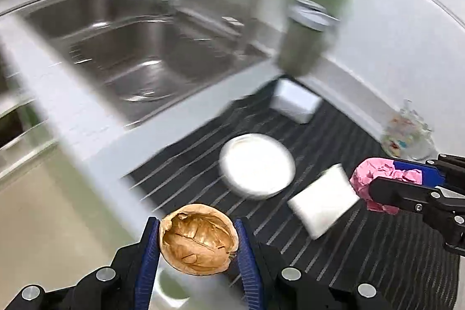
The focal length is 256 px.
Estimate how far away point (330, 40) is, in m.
0.490
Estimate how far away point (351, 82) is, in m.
0.499
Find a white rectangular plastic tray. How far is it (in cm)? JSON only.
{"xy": [295, 100], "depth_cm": 40.6}
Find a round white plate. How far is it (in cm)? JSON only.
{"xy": [256, 165], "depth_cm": 34.3}
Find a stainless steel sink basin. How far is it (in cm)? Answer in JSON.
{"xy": [150, 56], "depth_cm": 68.9}
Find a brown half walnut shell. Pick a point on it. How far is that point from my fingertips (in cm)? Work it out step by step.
Where the fingertips would meet: pixel (197, 229), depth ≈ 13.1 cm
Brown half walnut shell: pixel (200, 245), depth ≈ 11.4 cm
Forward = object depth - fingertip depth = 11.4 - 13.1 = -1.7 cm
Right of the fingertips ≈ 0.2 cm
Down from the fingertips ≈ 0.3 cm
Distance = √(forward² + right² + down²) = √((-1.7)² + 0.2² + 0.3²) = 1.7 cm
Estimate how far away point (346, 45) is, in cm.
46.7
